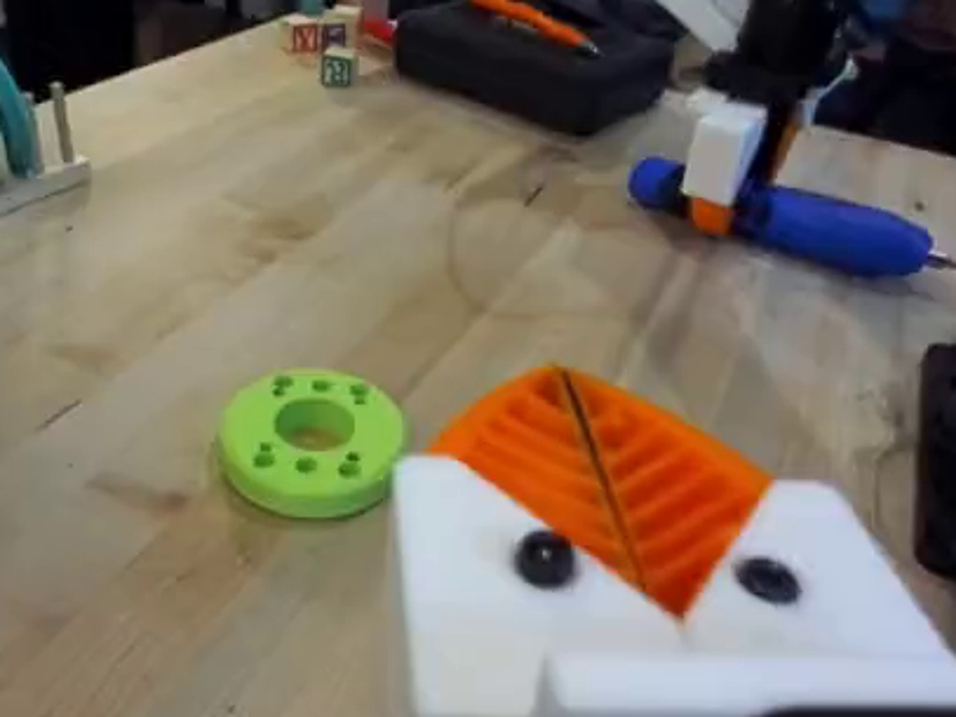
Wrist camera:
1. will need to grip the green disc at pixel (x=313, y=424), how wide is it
roughly 3.3 inches
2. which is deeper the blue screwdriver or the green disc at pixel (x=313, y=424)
the blue screwdriver
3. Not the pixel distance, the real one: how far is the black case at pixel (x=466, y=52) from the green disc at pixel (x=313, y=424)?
roughly 20.6 inches
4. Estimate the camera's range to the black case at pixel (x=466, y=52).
roughly 32.1 inches
